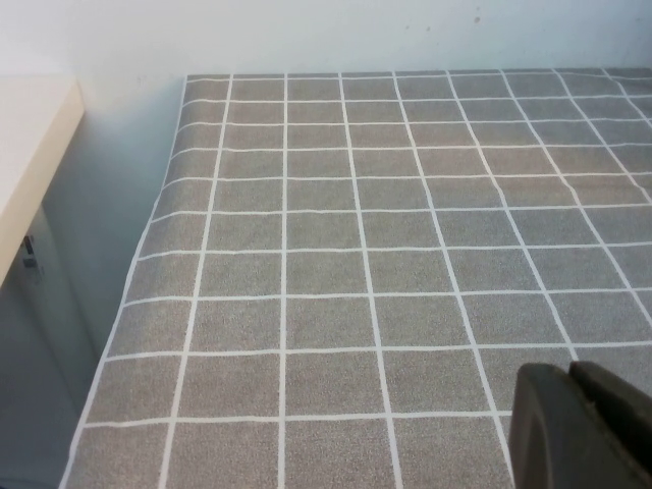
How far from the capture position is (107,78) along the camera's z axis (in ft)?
1.75

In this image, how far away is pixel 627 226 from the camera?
0.40 meters

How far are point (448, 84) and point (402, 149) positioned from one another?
11.9cm

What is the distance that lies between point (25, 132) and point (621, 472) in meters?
0.49

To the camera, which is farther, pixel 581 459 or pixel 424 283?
pixel 424 283

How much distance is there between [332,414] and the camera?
0.28 metres

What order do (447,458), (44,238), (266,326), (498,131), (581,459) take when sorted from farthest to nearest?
(44,238)
(498,131)
(266,326)
(447,458)
(581,459)

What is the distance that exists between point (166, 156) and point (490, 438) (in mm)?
424

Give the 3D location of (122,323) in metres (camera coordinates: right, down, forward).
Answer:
(-0.104, 0.037, 0.324)

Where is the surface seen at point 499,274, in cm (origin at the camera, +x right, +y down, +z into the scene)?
(10.4, 1.3, 36.2)

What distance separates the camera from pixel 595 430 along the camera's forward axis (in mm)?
85

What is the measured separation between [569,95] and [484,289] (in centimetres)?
27.3

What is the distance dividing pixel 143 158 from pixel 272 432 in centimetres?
38.8

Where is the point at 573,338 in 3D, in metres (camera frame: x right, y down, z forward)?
(0.131, 0.045, 0.325)

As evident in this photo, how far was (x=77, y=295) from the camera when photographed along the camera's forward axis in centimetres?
69.3

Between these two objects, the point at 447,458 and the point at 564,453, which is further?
the point at 447,458

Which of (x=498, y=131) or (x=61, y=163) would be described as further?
(x=61, y=163)

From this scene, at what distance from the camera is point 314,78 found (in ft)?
1.79

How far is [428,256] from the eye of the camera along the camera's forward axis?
1.220 ft

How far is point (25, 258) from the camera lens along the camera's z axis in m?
0.58

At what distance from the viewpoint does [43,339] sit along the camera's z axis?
0.65 metres

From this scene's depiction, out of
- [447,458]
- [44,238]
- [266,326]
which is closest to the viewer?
[447,458]

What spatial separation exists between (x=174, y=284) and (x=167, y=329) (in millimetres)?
34
